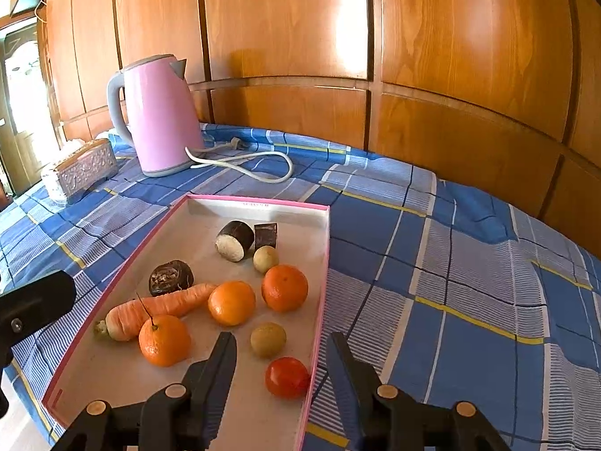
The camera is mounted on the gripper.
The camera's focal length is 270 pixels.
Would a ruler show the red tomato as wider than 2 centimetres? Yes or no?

Yes.

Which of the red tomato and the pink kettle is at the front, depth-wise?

The red tomato.

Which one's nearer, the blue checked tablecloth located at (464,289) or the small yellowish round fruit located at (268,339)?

The small yellowish round fruit.

